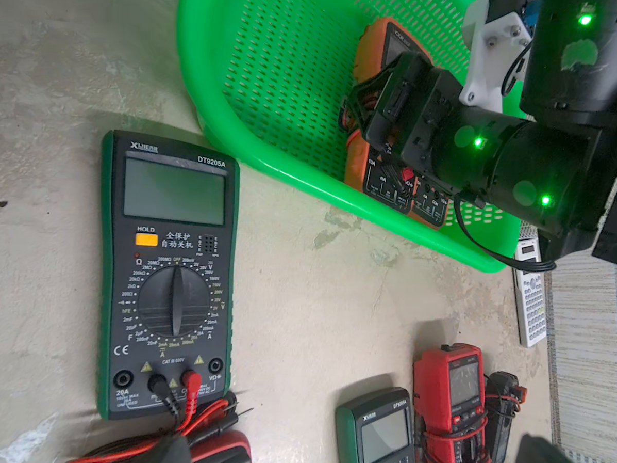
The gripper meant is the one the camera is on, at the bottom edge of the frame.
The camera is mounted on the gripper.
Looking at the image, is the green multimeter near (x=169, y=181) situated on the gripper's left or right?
Confirmed: left.
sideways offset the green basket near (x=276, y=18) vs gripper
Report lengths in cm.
Probably 7.0 cm left.
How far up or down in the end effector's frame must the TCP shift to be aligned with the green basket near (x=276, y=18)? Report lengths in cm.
It's 12.7 cm up in the gripper's frame.
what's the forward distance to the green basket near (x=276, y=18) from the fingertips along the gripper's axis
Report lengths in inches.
Looks like 12.0 in.
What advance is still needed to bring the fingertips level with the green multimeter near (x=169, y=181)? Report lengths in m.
0.165 m along the approach axis.
